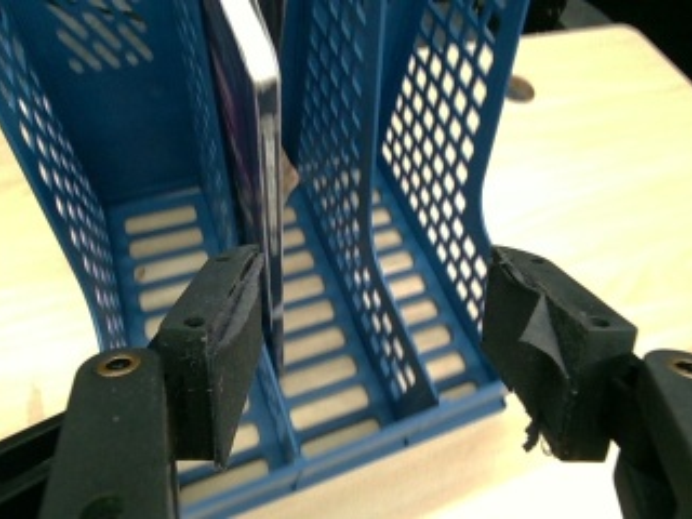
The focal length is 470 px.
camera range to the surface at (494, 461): 33.4 centimetres.
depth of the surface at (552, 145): 51.1 centimetres.
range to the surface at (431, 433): 33.4 centimetres.
